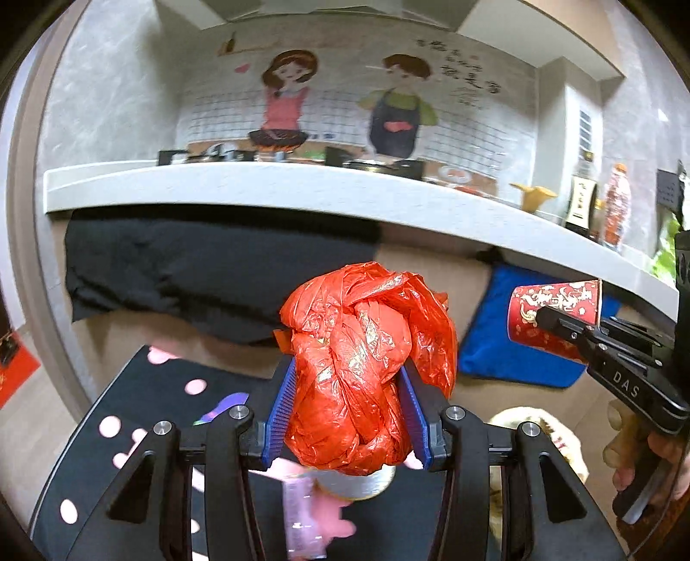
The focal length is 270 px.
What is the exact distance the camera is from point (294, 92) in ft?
2.307

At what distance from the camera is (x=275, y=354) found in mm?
403

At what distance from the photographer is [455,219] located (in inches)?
11.19

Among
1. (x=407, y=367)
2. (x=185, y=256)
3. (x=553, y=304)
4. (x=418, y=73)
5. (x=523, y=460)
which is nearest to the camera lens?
(x=523, y=460)

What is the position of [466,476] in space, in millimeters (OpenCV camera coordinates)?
(30, 46, 49)

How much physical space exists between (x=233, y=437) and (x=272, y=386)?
2.9 centimetres

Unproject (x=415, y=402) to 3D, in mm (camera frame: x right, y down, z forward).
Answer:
(24, 39, 85)

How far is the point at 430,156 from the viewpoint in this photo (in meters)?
0.768

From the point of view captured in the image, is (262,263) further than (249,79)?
No

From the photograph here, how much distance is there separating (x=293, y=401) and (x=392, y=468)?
10.39 inches

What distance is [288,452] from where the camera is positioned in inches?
11.80

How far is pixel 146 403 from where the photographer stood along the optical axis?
1.004 ft

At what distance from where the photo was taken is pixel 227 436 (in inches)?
2.49

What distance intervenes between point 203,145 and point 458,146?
0.917 m

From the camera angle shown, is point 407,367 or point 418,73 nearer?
point 407,367

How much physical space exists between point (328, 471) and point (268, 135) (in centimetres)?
93.5

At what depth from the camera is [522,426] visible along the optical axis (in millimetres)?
64
